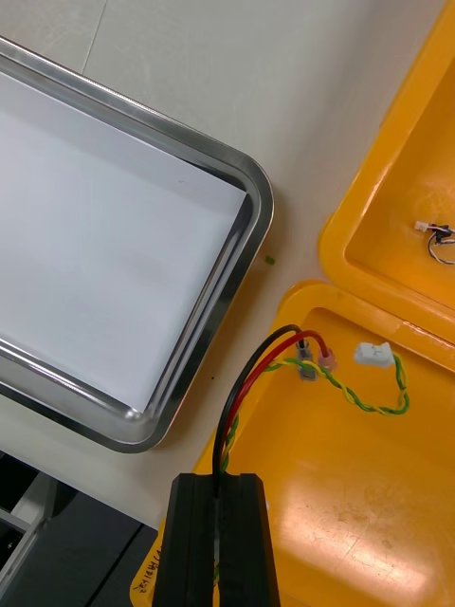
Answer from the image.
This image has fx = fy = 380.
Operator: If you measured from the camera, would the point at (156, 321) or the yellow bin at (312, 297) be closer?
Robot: the yellow bin at (312, 297)
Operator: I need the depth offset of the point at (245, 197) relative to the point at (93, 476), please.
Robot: around -84 mm
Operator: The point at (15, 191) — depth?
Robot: around 306 mm
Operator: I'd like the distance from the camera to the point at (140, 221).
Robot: around 298 mm
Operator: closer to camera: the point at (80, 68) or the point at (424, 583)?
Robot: the point at (80, 68)
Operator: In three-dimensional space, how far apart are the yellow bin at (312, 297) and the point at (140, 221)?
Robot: around 150 mm
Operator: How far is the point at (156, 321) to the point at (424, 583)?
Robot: around 339 mm
